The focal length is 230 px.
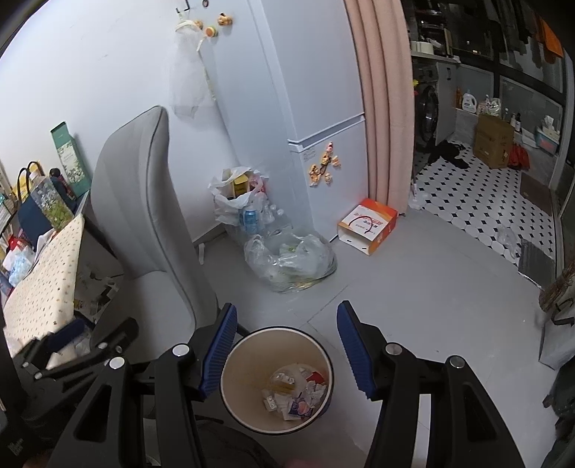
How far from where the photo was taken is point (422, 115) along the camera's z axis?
47.86 inches

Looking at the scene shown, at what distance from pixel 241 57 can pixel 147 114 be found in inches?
19.69

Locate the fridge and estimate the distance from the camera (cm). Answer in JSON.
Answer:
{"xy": [315, 102], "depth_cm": 72.8}

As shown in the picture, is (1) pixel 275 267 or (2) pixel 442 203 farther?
(2) pixel 442 203

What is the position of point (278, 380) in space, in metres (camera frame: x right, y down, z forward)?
(-0.025, 0.431, 0.575)

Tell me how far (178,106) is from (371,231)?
43.23 inches

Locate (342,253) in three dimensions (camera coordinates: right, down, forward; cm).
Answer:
(27.5, 9.3, 111.5)

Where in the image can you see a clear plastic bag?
(289,261)

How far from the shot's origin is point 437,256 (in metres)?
0.961

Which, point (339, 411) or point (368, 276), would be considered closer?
point (339, 411)

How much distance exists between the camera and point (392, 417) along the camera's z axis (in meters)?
0.042

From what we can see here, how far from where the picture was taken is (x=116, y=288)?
2.976 feet

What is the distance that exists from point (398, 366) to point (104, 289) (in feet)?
4.429

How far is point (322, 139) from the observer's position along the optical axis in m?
0.827

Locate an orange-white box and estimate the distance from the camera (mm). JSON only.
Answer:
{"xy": [367, 223], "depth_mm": 1076}

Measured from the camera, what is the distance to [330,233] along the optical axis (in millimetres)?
1130

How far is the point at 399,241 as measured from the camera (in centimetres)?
108.8

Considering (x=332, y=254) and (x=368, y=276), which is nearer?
(x=332, y=254)

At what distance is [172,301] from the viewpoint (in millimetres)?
556

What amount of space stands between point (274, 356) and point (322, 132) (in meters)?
0.785
